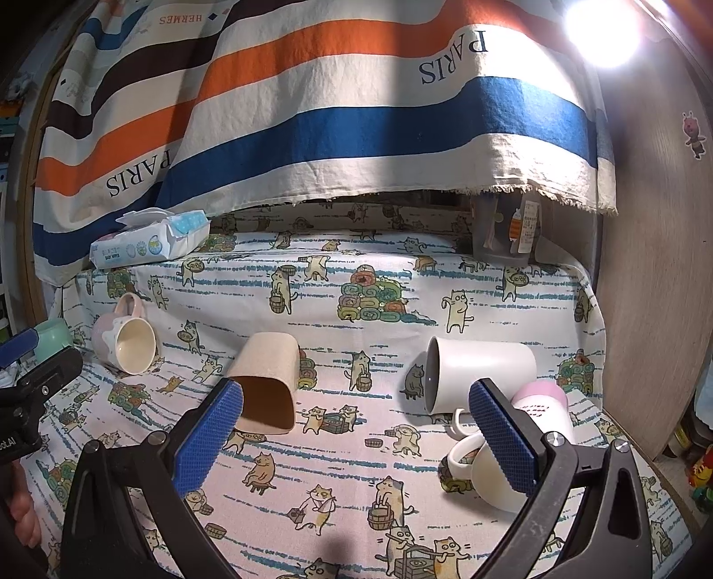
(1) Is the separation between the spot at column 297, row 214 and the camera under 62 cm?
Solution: Yes.
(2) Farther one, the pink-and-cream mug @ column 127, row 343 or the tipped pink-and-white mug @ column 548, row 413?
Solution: pink-and-cream mug
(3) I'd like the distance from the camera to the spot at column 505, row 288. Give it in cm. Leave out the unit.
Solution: 28.2
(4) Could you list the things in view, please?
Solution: In view are several cups and mugs, a cat-patterned cloth, a striped cloth, a soft white-and-blue packet, a bright light and black gripper jaws with blue pads.
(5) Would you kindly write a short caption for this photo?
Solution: A gripper approaches mugs scattered on a cartoon-cat cloth.
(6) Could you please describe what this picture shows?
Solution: A gripper with blue textured pads reaches over a surface covered in cat-patterned cloth, where several cups and mugs lie scattered beneath a hanging striped cloth.
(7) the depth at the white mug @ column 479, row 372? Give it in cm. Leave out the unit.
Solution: 23.3
